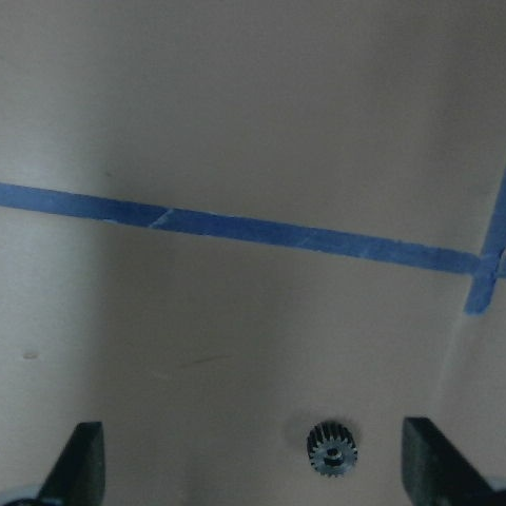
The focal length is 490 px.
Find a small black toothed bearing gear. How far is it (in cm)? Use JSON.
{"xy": [331, 447], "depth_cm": 21.7}
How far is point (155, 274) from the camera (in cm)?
21.4
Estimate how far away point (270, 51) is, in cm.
19.0
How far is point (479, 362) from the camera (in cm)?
21.5
